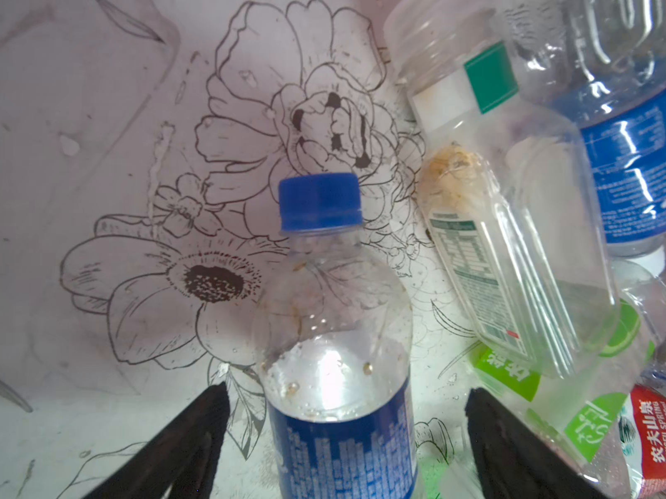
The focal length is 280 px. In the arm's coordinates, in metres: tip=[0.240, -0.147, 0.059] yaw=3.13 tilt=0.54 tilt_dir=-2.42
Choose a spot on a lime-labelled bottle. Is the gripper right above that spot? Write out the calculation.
Lime-labelled bottle: at (568, 401)
Going straight down, the gripper lands at: (349, 403)
Gap right in the picture ≈ 0.116 m
Gap up in the picture ≈ -0.028 m
Picture right, in the arm's axes = (cos(yaw), sin(yaw)) = (cos(3.13), sin(3.13)) = (-1.000, 0.012)
Picture up, in the arm's axes = (-sin(yaw), cos(yaw)) = (-0.012, -1.000)
Move = gap right × picture right + gap up × picture up = 0.116 × (-1.000, 0.012) + (-0.028) × (-0.012, -1.000) = (-0.116, 0.029) m
New position = tip + move = (0.240, -0.147) + (-0.116, 0.029) = (0.124, -0.118) m
Length of the move = √((-0.116)² + 0.029²) = 0.120 m
Lined up (within 0.02 m)? 0.120 ≥ 0.02, so no
